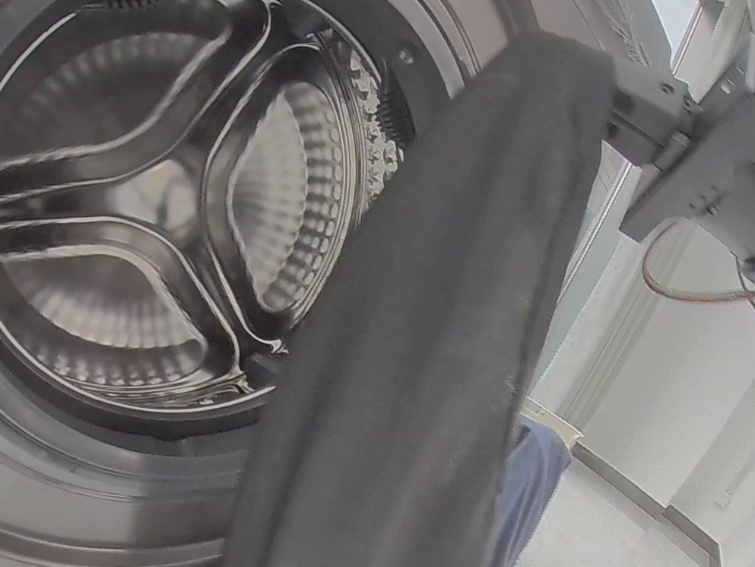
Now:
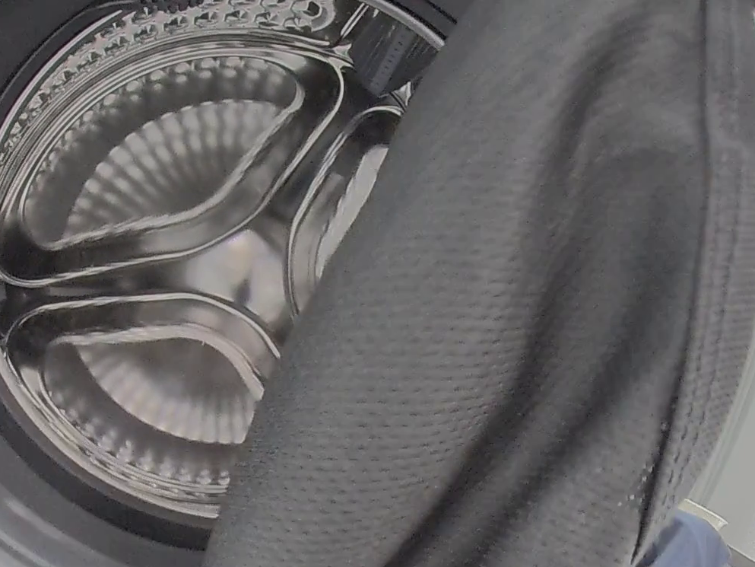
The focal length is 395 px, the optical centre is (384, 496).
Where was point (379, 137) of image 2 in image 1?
[297, 75]
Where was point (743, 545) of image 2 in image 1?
[619, 464]
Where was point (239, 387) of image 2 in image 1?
[148, 296]
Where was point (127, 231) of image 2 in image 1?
[54, 158]
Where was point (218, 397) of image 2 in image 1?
[127, 304]
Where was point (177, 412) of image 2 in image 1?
[88, 319]
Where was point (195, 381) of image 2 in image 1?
[106, 291]
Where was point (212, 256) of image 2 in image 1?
[134, 183]
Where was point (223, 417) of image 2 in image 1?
[132, 322]
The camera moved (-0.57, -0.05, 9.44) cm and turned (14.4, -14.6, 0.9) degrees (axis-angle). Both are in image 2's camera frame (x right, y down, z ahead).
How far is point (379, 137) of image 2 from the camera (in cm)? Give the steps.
Same point in image 1: (297, 75)
Lens distortion: too large to triangulate
Depth by eye ~ 32.9 cm
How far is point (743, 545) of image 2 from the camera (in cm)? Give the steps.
Same point in image 1: (619, 464)
Lens distortion: too large to triangulate
Depth by eye ~ 160.0 cm
